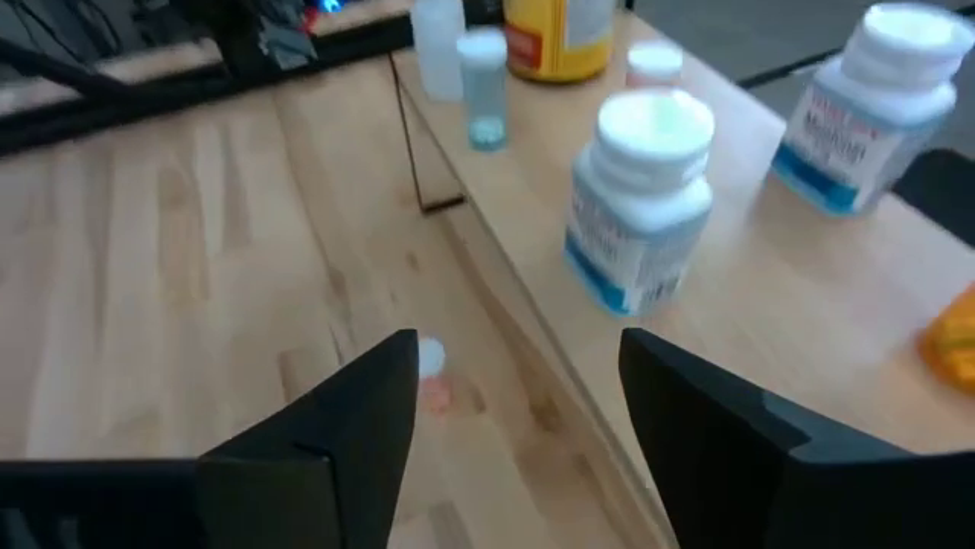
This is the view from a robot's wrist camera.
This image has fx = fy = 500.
Ignoring sideways offset, the large white bottle seen at (x=434, y=37) is ahead of the fingertips along the tool axis by 23.8 cm.
The gripper-frame move from the fingertips to the white cap seen at (x=482, y=44) is 1.1 cm to the left, 7.5 cm up and 18.1 cm forward.
The distance from the fingertips to the small white-capped bottle seen at (x=642, y=189) is 8.6 cm.
The side of the gripper that the large white bottle seen at (x=434, y=37) is on is the left.
The up/down offset of the large white bottle seen at (x=434, y=37) from the tool axis, in the gripper frame, is 8.3 cm up.
